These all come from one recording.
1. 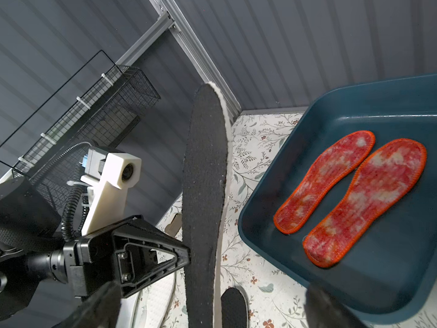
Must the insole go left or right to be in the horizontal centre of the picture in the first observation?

left

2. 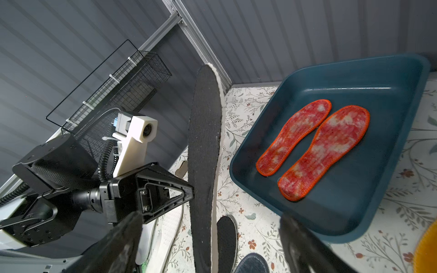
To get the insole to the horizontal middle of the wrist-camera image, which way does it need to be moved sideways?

left

